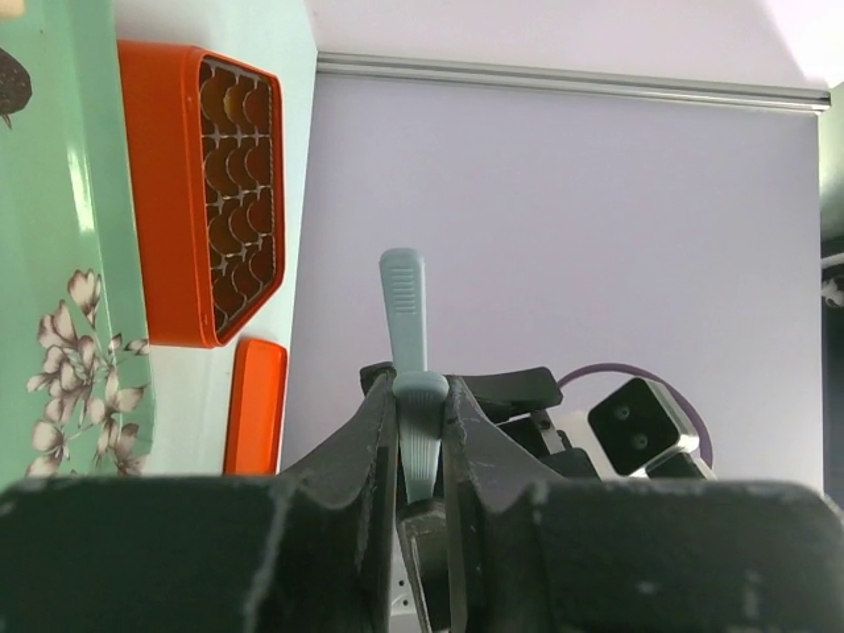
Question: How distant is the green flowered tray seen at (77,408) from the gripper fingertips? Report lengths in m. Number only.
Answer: 0.23

